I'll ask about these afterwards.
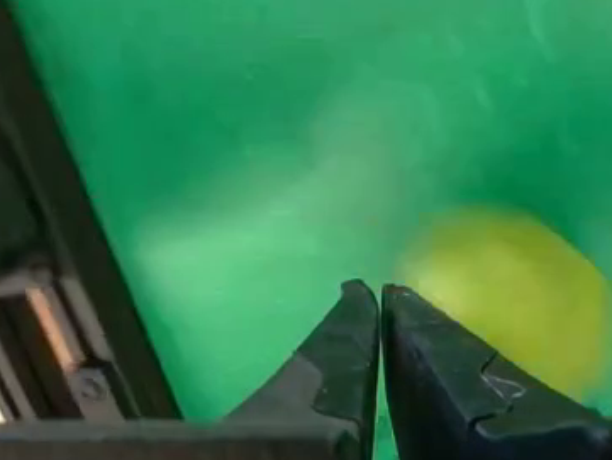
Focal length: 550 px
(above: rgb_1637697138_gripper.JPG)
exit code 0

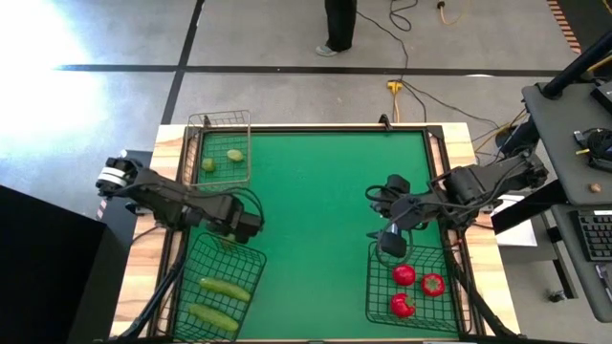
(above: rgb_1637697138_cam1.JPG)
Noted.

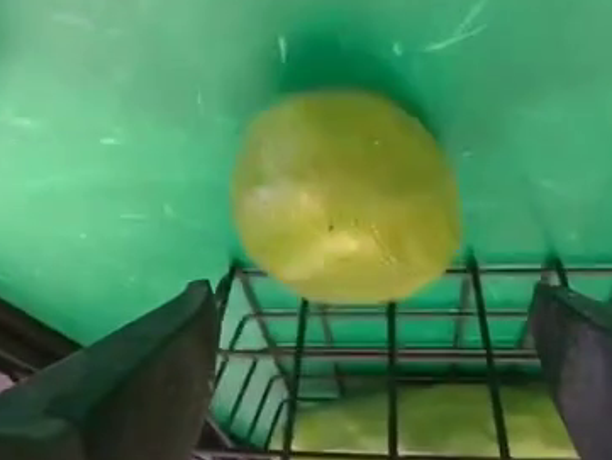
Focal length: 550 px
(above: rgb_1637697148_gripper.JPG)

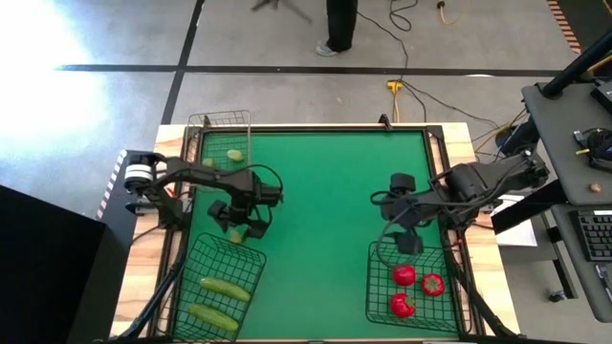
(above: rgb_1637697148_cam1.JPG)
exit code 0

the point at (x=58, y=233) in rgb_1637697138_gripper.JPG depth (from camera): 7.7 inches.
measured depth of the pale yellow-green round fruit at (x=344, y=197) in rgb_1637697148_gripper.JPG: 4.2 inches.
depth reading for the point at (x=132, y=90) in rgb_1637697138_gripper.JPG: 7.3 inches.
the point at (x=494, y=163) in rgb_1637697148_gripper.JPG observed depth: 5.5 inches.
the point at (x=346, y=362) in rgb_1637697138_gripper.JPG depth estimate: 2.8 inches.
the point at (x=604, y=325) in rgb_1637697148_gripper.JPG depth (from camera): 3.3 inches.
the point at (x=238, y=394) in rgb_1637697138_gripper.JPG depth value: 8.6 inches.
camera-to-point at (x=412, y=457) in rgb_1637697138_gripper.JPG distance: 3.3 inches.
